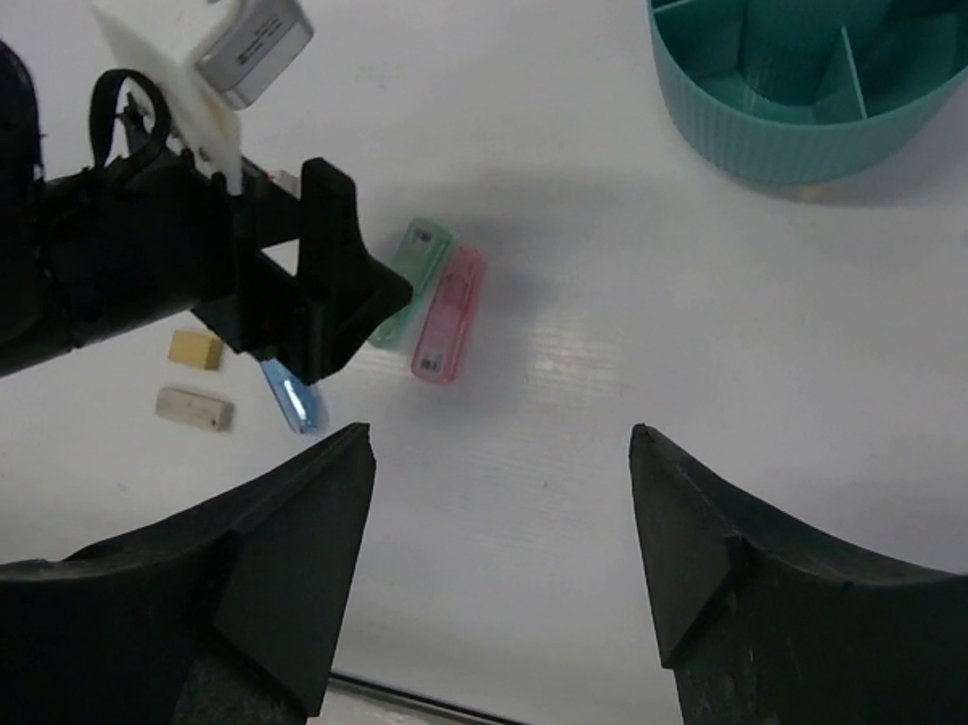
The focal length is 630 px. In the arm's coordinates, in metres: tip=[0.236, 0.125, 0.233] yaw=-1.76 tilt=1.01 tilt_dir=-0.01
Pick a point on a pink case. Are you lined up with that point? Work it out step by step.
Pink case: pixel (439, 346)
Where the gripper would land if lowered straight down: (626, 434)
Error right in the image ≈ -0.109 m
Error up in the image ≈ 0.052 m
Image right, in the arm's axes = (cos(yaw), sin(yaw)) = (cos(-1.76), sin(-1.76)) = (-0.188, -0.982)
Image up, in the arm's axes = (-sin(yaw), cos(yaw)) = (0.982, -0.188)
Move = error right × image right + error up × image up = -0.109 × (-0.188, -0.982) + 0.052 × (0.982, -0.188) = (0.072, 0.097) m
Goal = tip + move = (0.236, 0.125) + (0.072, 0.097) = (0.308, 0.222) m
Length of the move = √(0.072² + 0.097²) = 0.121 m
Lined up (within 0.02 m)? 0.121 ≥ 0.02, so no
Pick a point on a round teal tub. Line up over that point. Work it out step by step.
Round teal tub: pixel (796, 82)
Where the gripper would land if lowered straight down: (626, 434)
Error right in the image ≈ 0.092 m
Error up in the image ≈ 0.169 m
Image right, in the arm's axes = (cos(yaw), sin(yaw)) = (cos(-1.76), sin(-1.76)) = (-0.188, -0.982)
Image up, in the arm's axes = (-sin(yaw), cos(yaw)) = (0.982, -0.188)
Move = error right × image right + error up × image up = 0.092 × (-0.188, -0.982) + 0.169 × (0.982, -0.188) = (0.149, -0.122) m
Goal = tip + move = (0.236, 0.125) + (0.149, -0.122) = (0.385, 0.003) m
Length of the move = √(0.149² + (-0.122)²) = 0.193 m
Lined up before moving (within 0.02 m)? 0.193 ≥ 0.02, so no
